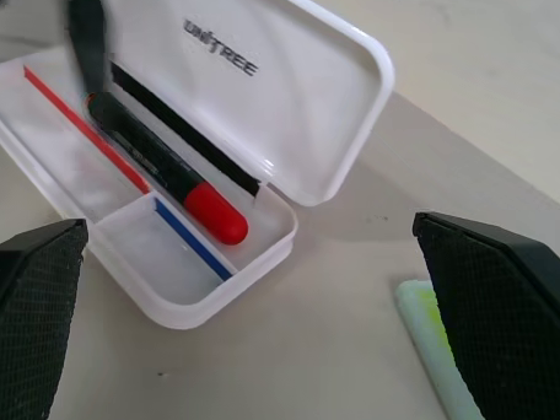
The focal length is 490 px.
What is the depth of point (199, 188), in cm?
25.8
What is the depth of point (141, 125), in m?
0.282
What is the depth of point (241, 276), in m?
0.224
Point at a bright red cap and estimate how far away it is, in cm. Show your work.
Position in the image: (211, 209)
Opposite edges: (191, 191), (242, 239)
Size in pixels = sqrt((242 - 191)^2 + (239 - 191)^2) = 70 px
True size ≈ 3.7 cm
Distance = focal length * true size / size in pixels = 490 * 3.7 / 70 = 25.9 cm
